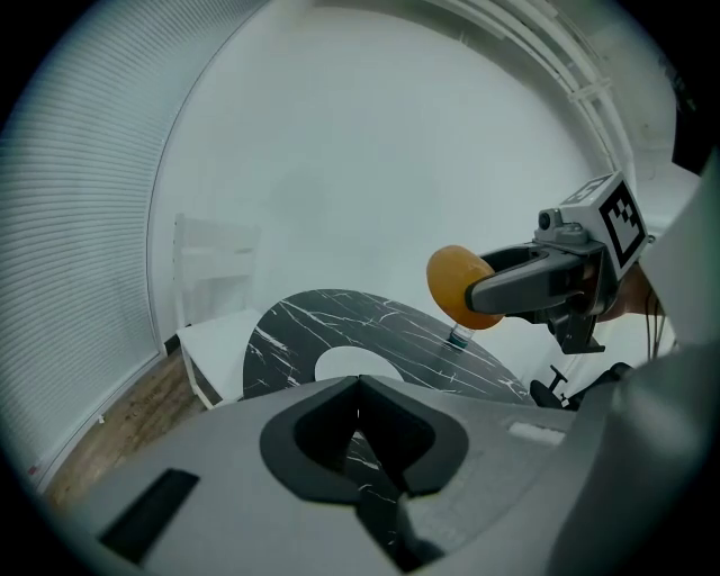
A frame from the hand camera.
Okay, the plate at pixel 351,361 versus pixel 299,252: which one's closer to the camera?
the plate at pixel 351,361

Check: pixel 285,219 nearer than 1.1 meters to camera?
yes

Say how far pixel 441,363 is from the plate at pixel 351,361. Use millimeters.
254 millimeters

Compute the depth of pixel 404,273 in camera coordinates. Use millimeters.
813 millimeters

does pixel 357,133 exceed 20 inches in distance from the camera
yes

